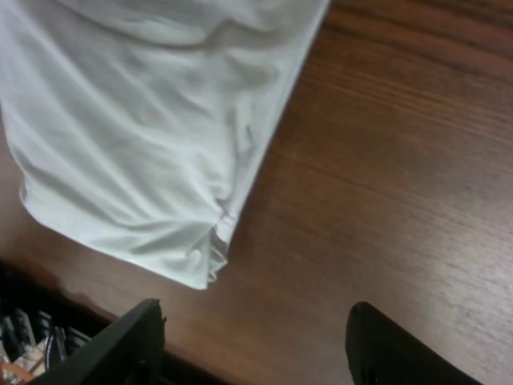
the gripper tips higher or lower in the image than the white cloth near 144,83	lower
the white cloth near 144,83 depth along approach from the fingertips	13.8 centimetres
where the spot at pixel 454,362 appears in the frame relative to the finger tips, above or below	below
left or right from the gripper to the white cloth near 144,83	left
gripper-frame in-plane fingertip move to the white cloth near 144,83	left: 6.5 centimetres and up: 4.4 centimetres
